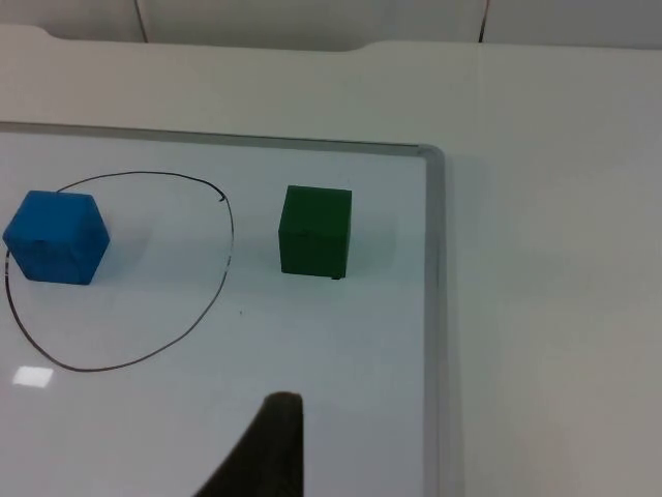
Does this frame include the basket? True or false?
False
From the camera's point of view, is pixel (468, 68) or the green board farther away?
Not visible
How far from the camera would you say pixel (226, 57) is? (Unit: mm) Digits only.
707
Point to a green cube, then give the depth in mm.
(316, 231), 449mm
